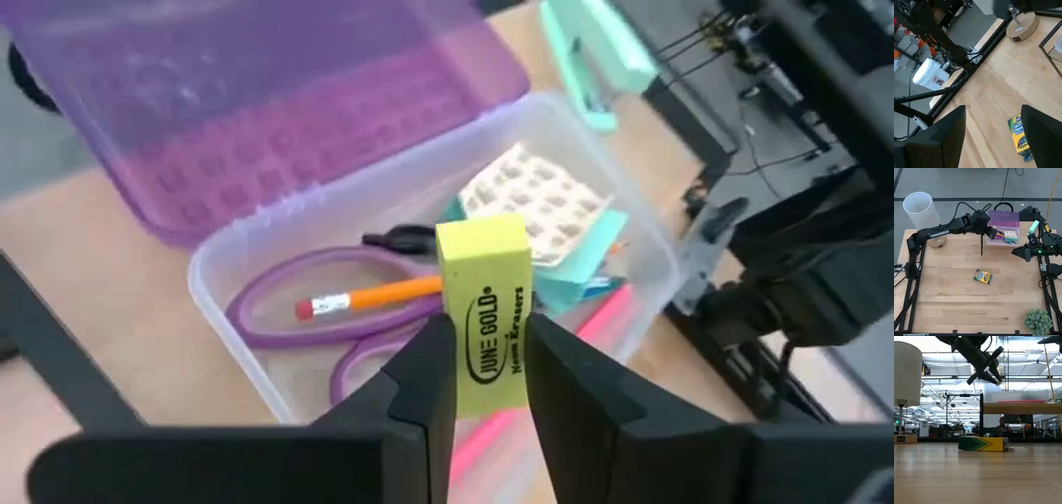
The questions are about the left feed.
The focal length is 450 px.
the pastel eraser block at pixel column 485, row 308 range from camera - 10 centimetres
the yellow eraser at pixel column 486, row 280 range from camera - 10 centimetres
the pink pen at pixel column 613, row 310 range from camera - 24 centimetres
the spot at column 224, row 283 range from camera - 16 centimetres
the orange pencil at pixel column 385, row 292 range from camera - 19 centimetres
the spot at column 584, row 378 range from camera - 7 centimetres
